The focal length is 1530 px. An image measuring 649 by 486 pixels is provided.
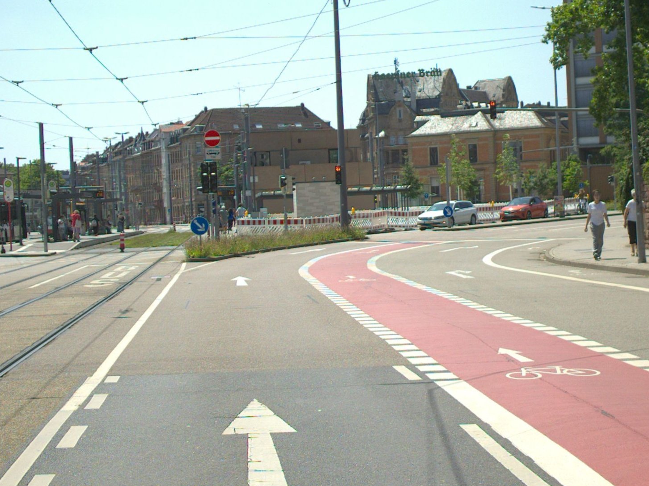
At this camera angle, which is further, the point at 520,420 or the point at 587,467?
the point at 520,420

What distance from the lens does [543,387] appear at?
12.5 meters

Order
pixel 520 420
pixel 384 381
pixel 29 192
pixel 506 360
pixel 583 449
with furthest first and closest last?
pixel 29 192 > pixel 506 360 > pixel 384 381 > pixel 520 420 > pixel 583 449

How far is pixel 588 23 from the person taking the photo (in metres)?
62.8

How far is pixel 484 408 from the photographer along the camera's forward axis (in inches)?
444

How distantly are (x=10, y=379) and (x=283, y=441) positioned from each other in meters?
5.23

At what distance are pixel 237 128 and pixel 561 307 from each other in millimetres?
32219

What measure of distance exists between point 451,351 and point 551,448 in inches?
258

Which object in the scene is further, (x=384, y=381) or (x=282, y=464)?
(x=384, y=381)

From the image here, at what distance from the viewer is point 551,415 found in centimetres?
1085

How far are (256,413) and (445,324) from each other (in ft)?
26.7

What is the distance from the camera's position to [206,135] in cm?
5328

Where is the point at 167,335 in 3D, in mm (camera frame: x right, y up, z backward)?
(-1962, -1149, -19128)

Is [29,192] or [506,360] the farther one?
[29,192]

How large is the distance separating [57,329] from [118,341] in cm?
256

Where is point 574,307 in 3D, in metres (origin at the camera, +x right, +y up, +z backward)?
(3.61, -0.93, -22.08)

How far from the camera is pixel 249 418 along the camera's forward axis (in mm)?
11011

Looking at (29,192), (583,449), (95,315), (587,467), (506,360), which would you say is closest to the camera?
(587,467)

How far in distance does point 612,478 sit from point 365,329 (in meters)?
10.7

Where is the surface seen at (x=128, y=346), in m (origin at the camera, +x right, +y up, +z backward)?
(-2.25, -1.18, -17.62)

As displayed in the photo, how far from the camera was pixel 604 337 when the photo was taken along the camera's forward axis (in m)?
16.8

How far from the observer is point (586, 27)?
60.9 metres

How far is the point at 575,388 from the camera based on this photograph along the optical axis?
40.5 feet
